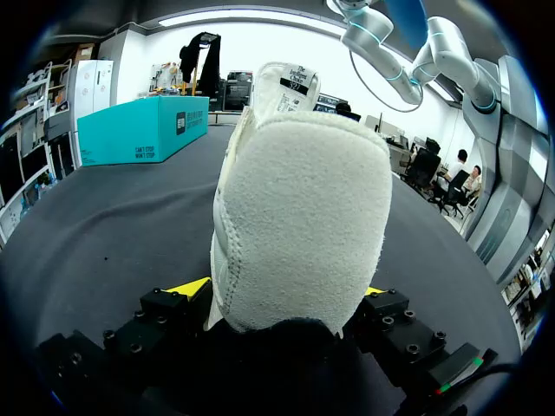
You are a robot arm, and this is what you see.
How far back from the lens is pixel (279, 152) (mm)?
~47 mm
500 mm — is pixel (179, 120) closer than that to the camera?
Yes
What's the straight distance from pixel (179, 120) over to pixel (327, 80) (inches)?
~121.4 in
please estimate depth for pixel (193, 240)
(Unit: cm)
~16.0 cm
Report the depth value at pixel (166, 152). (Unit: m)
~0.330 m
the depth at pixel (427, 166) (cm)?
~215.4 cm
